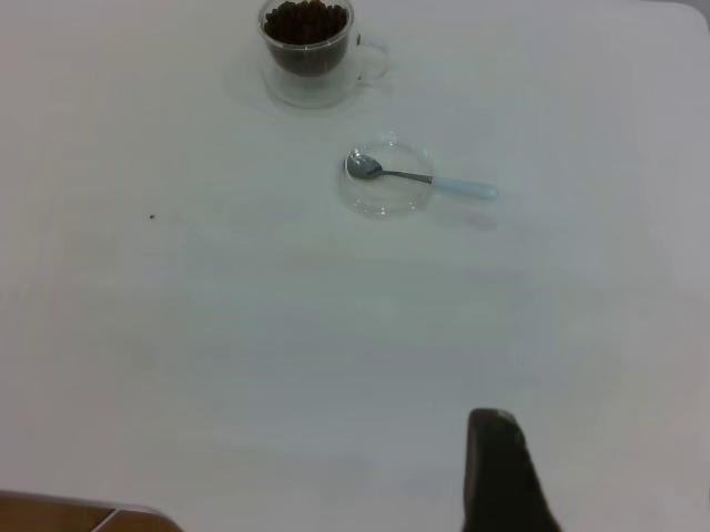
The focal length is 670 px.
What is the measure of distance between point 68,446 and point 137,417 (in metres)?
0.050

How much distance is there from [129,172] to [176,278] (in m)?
0.126

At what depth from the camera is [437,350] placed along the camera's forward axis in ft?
1.673

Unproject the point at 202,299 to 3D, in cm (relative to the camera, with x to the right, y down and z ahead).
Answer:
(-11.8, 2.2, 54.0)

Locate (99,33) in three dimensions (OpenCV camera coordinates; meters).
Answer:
(-0.260, -0.248, 0.708)

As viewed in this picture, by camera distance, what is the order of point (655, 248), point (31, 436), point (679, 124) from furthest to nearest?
point (679, 124) → point (655, 248) → point (31, 436)

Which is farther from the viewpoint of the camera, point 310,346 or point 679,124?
point 679,124

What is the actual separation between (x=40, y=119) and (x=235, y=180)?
20.7 centimetres

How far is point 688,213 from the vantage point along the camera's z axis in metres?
0.566

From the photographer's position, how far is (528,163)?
600mm

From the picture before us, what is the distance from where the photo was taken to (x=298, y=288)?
0.542 m

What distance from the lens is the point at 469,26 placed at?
0.696m

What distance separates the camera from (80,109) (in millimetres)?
653

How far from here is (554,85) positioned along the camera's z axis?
0.648m

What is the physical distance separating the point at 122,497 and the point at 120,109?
369 millimetres

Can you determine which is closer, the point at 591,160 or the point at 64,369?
the point at 64,369

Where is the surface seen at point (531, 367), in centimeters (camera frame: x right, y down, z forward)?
(13.5, 7.1, 50.0)

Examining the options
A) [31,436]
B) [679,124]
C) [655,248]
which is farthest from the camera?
[679,124]

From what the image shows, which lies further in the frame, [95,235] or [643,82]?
[643,82]

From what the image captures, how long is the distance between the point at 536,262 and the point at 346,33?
0.853 feet

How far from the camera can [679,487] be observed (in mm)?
452

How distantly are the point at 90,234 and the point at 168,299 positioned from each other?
0.324 feet

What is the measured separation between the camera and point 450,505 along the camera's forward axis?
451mm
